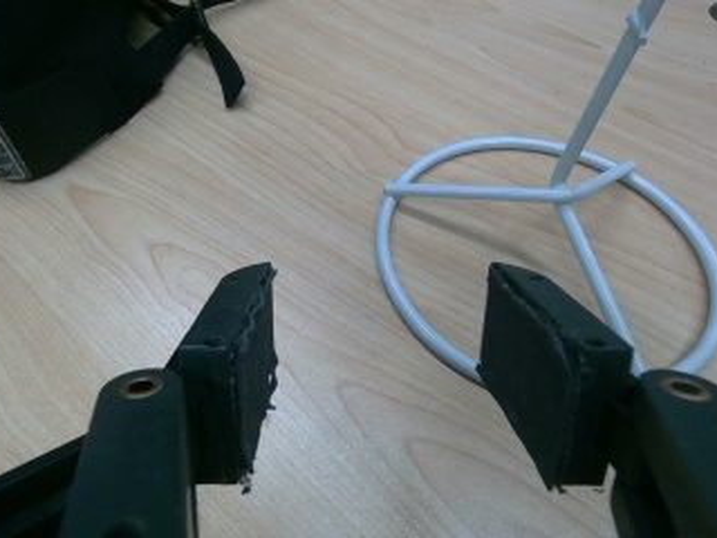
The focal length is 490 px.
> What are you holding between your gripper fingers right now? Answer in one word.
Nothing
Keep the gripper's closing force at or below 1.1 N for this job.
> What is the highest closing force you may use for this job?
The highest closing force I may use is 1.1 N.
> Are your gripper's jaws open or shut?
They are open
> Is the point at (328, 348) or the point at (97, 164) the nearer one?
point at (328, 348)
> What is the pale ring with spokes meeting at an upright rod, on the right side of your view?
It is the round base of a wire stand.
